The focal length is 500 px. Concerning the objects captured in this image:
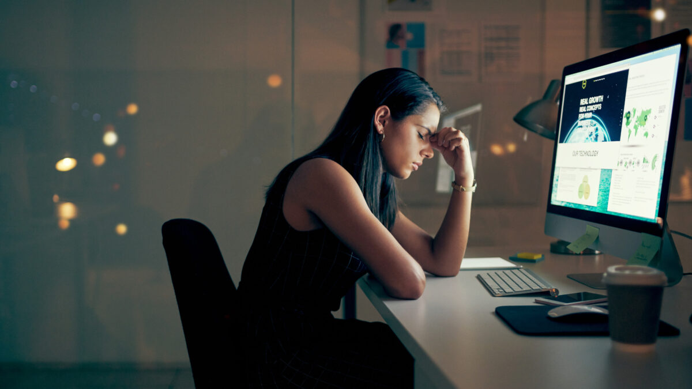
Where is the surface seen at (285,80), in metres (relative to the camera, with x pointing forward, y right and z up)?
(2.28, -0.27, 0.52)

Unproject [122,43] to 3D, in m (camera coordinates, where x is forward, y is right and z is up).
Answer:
(2.23, -0.99, 0.67)

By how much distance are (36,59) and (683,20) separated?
9.83ft

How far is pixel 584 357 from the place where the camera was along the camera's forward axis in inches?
26.5

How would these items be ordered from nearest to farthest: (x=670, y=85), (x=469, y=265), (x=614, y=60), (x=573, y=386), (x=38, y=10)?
(x=573, y=386) → (x=670, y=85) → (x=614, y=60) → (x=469, y=265) → (x=38, y=10)

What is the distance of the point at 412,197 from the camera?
2.38 meters

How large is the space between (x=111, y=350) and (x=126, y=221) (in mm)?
596

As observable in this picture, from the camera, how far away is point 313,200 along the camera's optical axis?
1.13 metres

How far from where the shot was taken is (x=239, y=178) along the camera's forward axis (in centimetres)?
230

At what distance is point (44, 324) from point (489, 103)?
2279mm

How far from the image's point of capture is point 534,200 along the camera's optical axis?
243 cm

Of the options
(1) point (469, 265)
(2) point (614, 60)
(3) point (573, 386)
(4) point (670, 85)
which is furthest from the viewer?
(1) point (469, 265)

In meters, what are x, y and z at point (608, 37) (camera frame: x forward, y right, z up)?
(2.38, 1.24, 0.74)

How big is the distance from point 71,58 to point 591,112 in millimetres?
2101

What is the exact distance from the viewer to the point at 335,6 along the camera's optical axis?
2.28 metres

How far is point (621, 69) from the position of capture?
1140 mm

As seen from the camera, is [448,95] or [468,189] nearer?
[468,189]

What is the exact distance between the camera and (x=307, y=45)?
227 centimetres

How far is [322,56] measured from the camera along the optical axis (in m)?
2.28

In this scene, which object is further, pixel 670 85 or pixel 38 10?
pixel 38 10

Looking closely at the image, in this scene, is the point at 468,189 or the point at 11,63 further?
the point at 11,63

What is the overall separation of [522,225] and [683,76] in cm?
154

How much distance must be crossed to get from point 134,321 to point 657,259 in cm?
208
